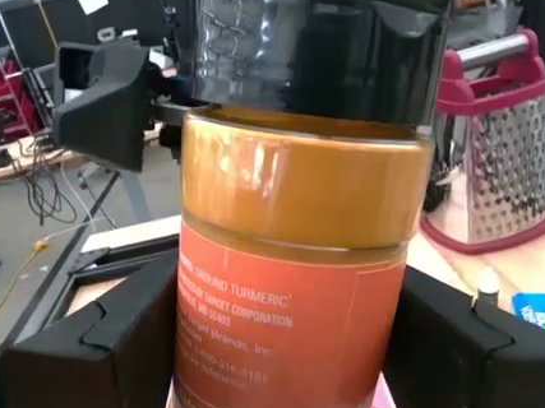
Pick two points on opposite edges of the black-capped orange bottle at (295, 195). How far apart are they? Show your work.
Real size ≈ 4.1 cm
Edges: (183, 190), (420, 201)
Apparent size = √((420 − 183)² + (201 − 190)²) = 237 px
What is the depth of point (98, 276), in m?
0.663
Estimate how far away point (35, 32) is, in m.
4.228
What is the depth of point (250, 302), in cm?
6.8
